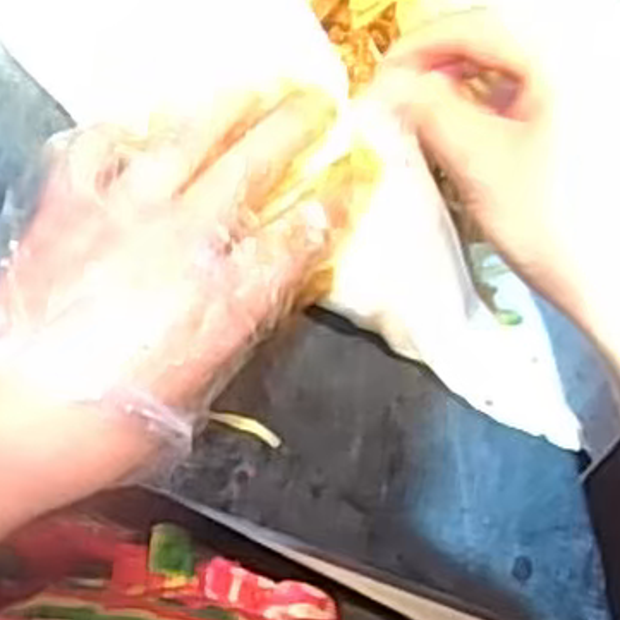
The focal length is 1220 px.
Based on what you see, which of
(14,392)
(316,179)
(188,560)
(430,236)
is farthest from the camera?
(188,560)

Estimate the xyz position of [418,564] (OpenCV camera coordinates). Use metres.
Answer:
(0.042, 0.099, 0.477)

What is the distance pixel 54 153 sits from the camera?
15.19 inches

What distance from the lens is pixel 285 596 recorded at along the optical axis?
20.71 inches

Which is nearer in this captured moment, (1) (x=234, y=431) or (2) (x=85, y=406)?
(2) (x=85, y=406)

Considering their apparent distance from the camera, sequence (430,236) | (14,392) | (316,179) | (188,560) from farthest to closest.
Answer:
(188,560) → (430,236) → (316,179) → (14,392)

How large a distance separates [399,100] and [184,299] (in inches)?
4.43

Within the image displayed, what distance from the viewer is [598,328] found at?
363 mm

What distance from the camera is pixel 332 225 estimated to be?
0.405 m

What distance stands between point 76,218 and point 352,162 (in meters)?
0.099

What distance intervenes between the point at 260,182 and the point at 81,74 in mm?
102

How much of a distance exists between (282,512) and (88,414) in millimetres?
133

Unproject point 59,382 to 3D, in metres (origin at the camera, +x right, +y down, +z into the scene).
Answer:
(-0.073, 0.021, 0.351)

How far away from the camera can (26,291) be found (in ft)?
1.180

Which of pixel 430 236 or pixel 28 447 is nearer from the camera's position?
pixel 28 447

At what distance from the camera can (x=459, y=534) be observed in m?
0.479

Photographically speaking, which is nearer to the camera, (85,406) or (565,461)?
(85,406)

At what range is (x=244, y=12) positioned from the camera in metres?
0.454

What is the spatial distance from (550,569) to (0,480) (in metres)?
0.235

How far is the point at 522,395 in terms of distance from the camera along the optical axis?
47.4 cm

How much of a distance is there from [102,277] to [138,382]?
3.3 centimetres

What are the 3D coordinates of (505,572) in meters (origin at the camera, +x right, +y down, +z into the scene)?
(0.077, 0.103, 0.483)

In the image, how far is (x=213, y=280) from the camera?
0.365 metres
